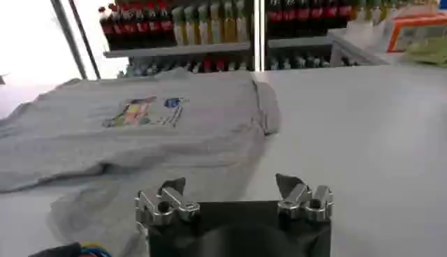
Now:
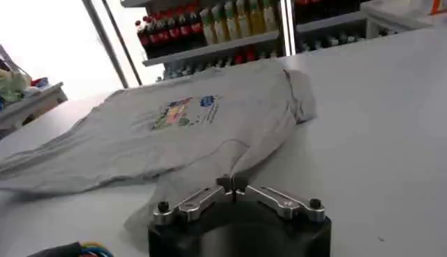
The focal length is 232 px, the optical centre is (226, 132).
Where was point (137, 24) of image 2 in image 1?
[100, 11]
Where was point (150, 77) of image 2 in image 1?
[110, 70]
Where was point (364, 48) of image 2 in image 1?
[330, 74]
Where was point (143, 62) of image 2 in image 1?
[104, 53]
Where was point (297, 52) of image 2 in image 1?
[266, 67]
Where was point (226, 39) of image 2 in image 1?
[197, 42]
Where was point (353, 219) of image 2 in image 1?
out of view
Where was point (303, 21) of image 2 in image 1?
[274, 37]
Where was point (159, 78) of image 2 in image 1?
[121, 72]
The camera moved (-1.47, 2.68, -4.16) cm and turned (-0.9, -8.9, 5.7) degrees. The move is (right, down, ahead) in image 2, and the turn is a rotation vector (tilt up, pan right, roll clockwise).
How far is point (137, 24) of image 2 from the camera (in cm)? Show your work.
In image 1: (100, 11)
Lens distortion: small
With the camera's turn undone = (100, 11) rotated by (0.9, 8.9, -5.7) degrees = (132, 26)
Shift in x = 132 - 137 = -5 px, too small to triangulate
Depth ≈ 144.3 cm
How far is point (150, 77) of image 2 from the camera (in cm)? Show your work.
In image 1: (110, 70)
Lens distortion: small
With the camera's turn undone = (110, 70) rotated by (0.9, 8.9, -5.7) degrees = (146, 80)
Shift in x = 146 - 150 = -4 px, too small to triangulate
Depth ≈ 229.4 cm
